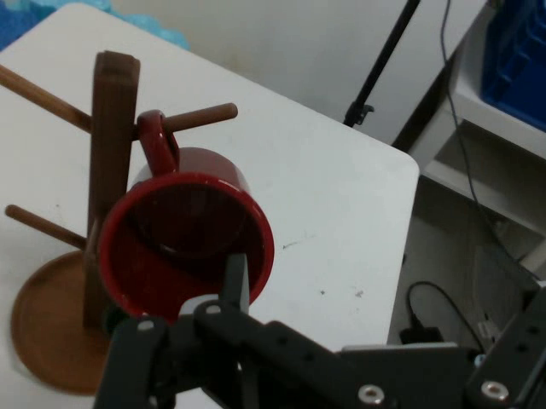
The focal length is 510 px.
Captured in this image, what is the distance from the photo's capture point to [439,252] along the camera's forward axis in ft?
4.813

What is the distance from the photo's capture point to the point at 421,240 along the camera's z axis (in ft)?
4.836

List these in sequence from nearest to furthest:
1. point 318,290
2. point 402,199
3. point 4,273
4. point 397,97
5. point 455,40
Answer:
point 4,273, point 318,290, point 402,199, point 455,40, point 397,97

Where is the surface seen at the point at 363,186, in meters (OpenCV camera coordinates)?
(0.126, -0.025, 0.717)

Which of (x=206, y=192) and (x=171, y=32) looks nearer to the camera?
(x=206, y=192)

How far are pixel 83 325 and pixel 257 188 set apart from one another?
273 mm

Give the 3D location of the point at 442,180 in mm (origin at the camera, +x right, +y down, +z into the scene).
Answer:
(438, -62, 1347)

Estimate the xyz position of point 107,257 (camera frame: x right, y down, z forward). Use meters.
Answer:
(-0.090, 0.029, 0.282)

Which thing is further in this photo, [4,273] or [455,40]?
[455,40]

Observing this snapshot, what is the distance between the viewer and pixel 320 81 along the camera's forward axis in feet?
4.067

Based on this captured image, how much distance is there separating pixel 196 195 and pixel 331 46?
90.9cm

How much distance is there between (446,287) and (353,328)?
91.7cm

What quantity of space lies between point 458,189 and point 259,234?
1159mm

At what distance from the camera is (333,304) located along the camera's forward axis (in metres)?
0.572

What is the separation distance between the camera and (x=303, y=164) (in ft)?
2.325

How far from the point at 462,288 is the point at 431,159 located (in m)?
0.373

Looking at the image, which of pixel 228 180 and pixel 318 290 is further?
pixel 318 290

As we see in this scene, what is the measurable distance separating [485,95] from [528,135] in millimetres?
131

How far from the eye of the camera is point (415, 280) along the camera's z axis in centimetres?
136.9

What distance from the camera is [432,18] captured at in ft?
3.444

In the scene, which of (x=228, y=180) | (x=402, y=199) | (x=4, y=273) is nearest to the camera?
(x=228, y=180)

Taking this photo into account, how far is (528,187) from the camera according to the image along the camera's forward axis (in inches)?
56.04

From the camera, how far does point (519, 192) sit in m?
1.398
